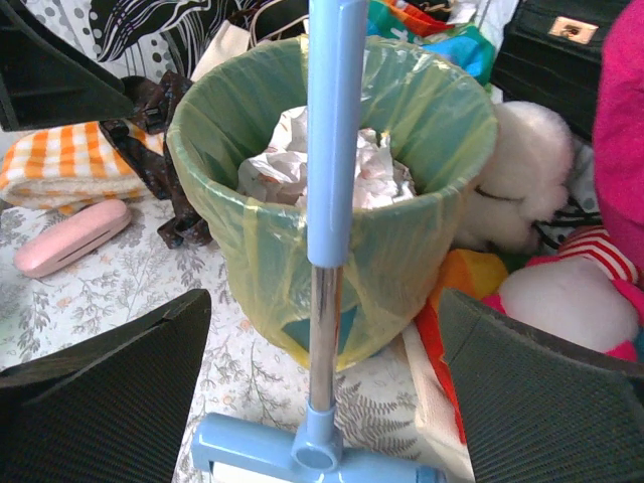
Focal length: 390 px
Is the small white plush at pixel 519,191 farther than 0.59 meters from the gripper's fingertips by straight-line distance? (Y/N)

N

In image coordinates, must the small white plush move up or down to reach the black bag at pixel 548,60?

up

Would the gripper fingertips undershoot the black bag at pixel 548,60 given a forward move of 0.2 meters? (Y/N)

Y

On which side of the black bag at pixel 548,60 do the gripper's jaws appear in the photo, left or right?

left

